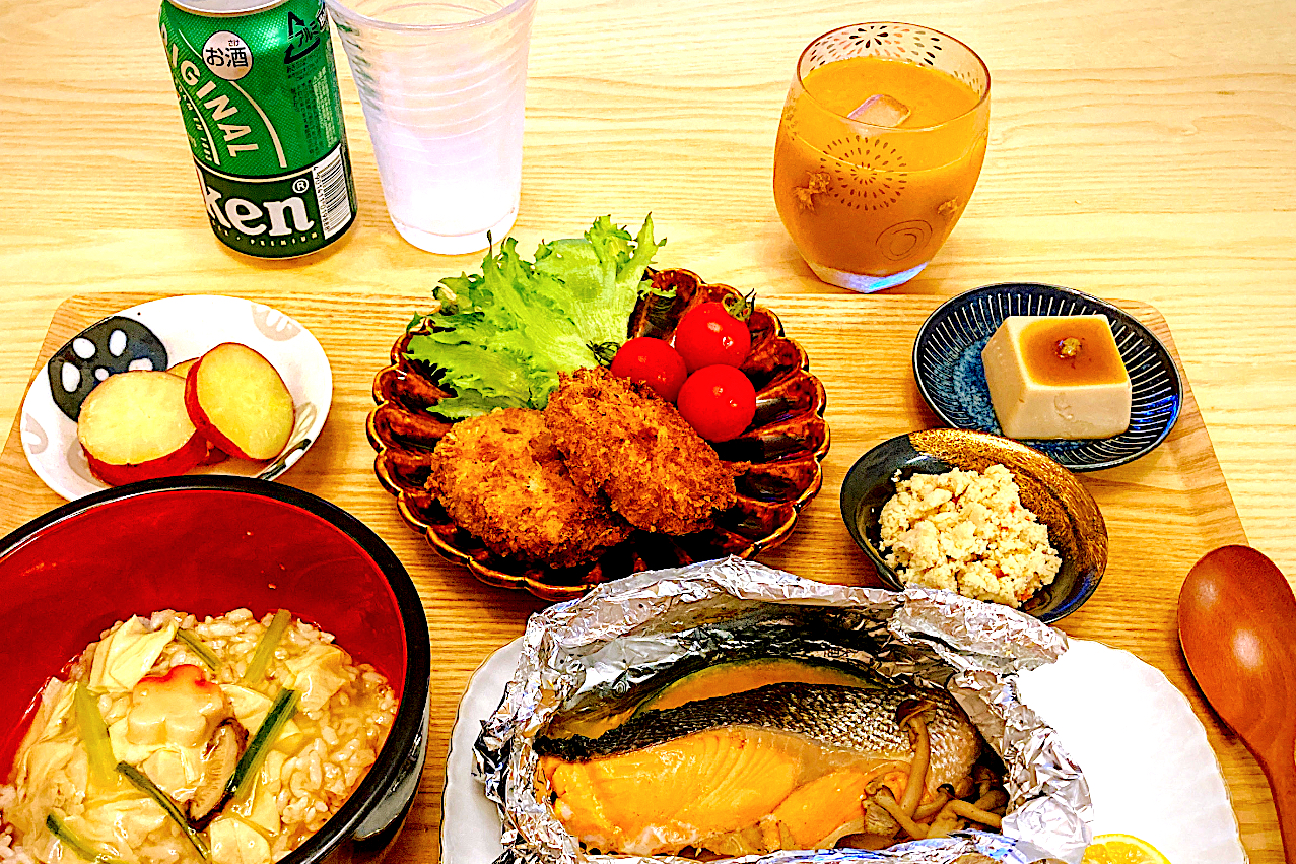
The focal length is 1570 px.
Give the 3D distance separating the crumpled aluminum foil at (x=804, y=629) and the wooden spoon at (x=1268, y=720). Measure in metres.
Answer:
0.147 metres
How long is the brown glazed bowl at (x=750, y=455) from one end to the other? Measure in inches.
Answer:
6.2 inches
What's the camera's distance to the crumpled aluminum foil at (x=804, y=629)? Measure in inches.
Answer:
19.1 inches
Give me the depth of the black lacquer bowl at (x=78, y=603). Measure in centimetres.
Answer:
48.5 centimetres
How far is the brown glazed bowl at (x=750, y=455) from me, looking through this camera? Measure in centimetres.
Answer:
55.5 centimetres
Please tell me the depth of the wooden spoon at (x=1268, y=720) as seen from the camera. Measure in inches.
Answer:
19.2 inches
